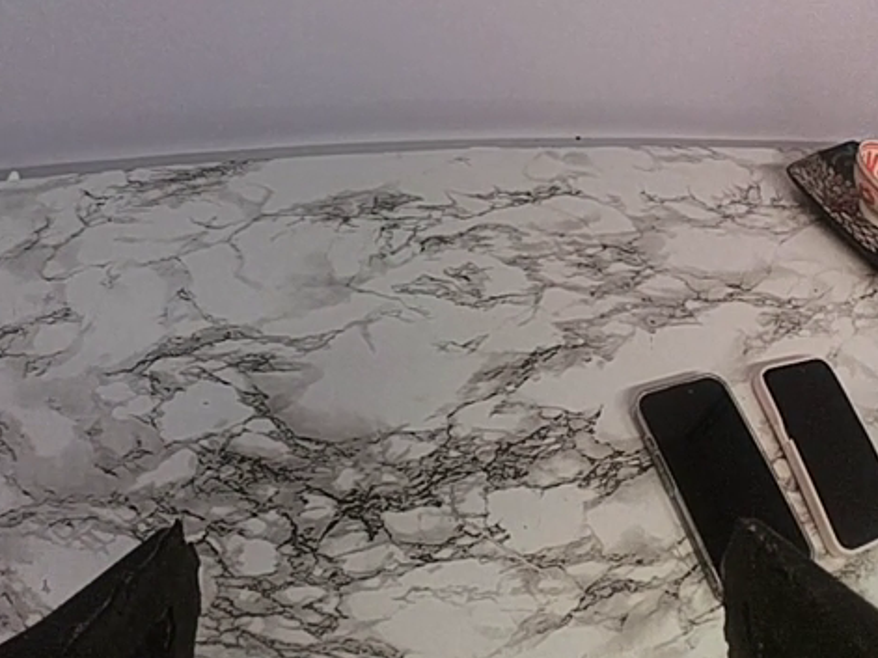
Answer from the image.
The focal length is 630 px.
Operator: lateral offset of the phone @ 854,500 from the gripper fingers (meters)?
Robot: Right 0.263 m.
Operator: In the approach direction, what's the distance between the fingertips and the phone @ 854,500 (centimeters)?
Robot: 17.1 cm.
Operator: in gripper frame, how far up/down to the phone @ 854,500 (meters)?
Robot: Down 0.205 m.
